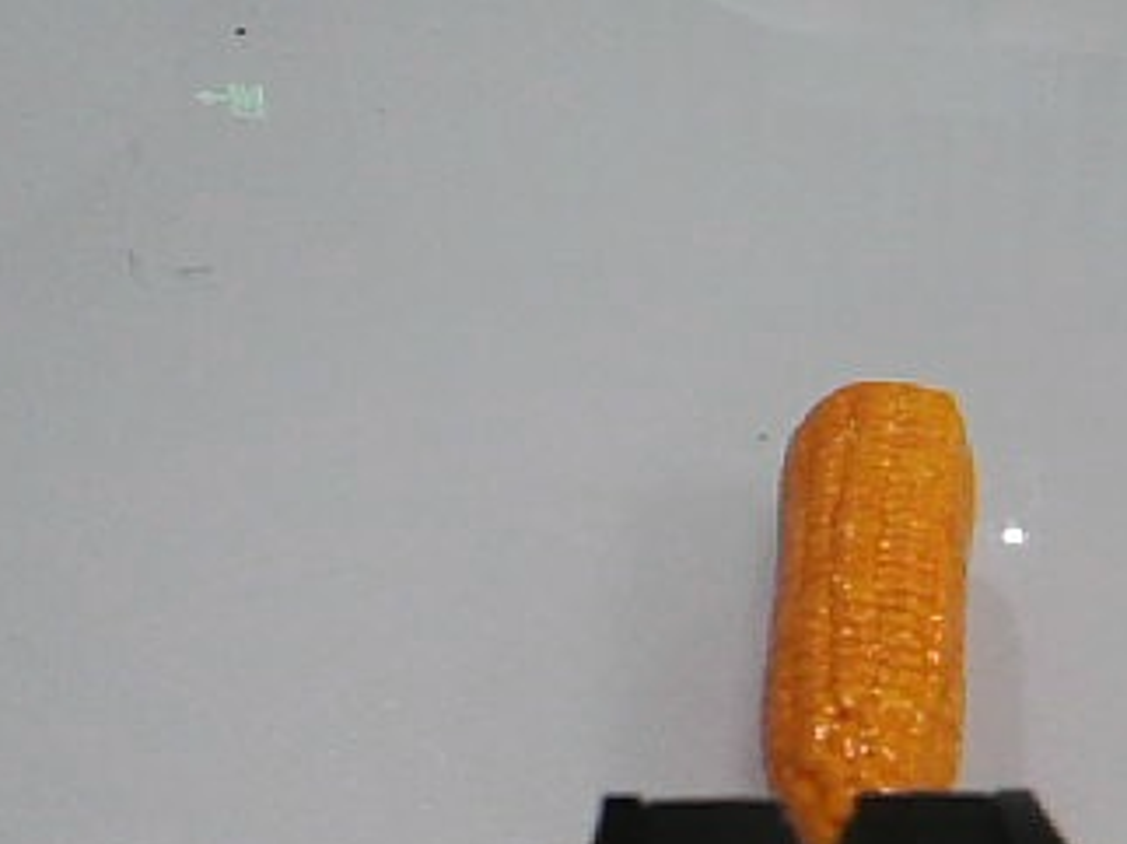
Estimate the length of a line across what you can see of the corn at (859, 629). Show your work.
Actual size ≈ 3.7 cm
Opposite edges: (771, 625), (963, 634)
Size in the image = √((963 - 771)² + (634 - 625)²) = 192 px
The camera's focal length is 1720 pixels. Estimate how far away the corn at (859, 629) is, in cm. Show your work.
Distance = focal length · actual size / size in the image = 1720 · 3.7 / 192 = 33.1 cm
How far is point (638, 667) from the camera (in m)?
0.38
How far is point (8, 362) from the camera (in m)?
0.49
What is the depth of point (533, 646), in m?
0.38
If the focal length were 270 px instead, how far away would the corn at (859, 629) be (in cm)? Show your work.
Distance = focal length · actual size / size in the image = 270 · 3.7 / 192 = 5.2 cm
